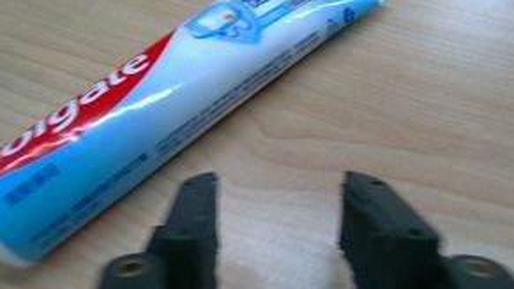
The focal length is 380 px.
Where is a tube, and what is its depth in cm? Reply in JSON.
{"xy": [27, 196], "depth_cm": 12.0}
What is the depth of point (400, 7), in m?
0.18
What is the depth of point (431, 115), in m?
0.15
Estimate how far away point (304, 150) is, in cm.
15.1
